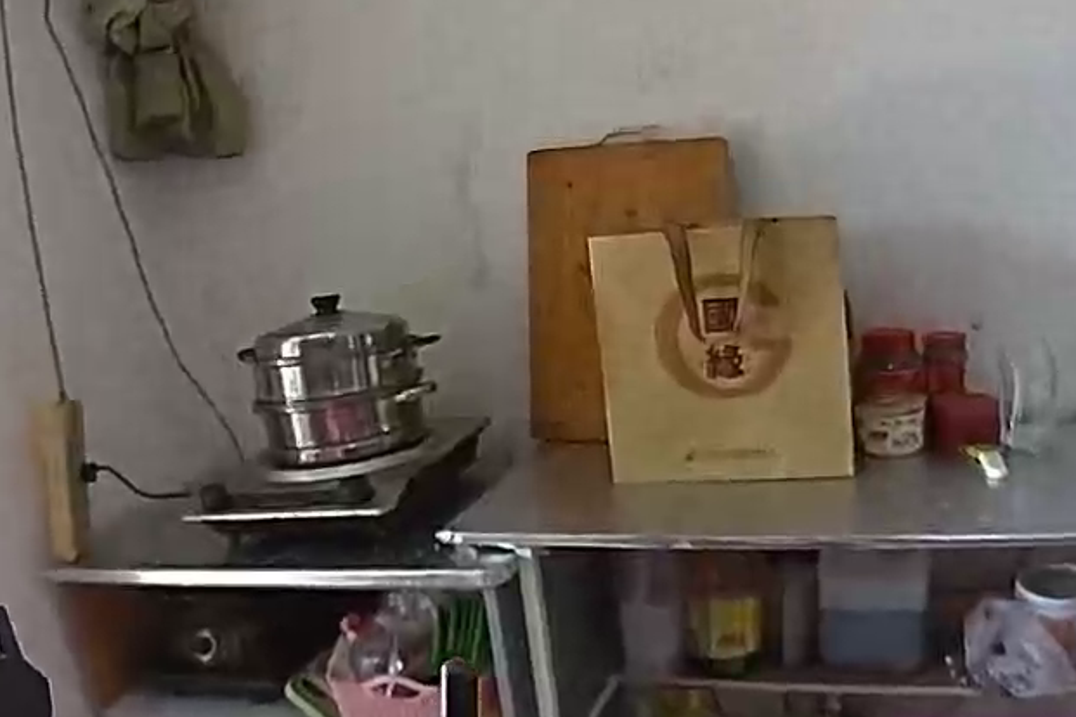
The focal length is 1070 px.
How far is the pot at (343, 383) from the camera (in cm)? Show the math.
Physical size ≈ 24.2 cm
Edge pixels: (253, 400), (420, 359)
Size in the image = √((420 − 253)² + (400 − 359)²) = 172 px
Distance from the camera = focal length × physical size / size in the image = 1070 × 24.2 / 172 = 150.5 cm
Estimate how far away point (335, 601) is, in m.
1.557
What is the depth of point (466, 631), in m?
1.368
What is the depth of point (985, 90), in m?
1.262
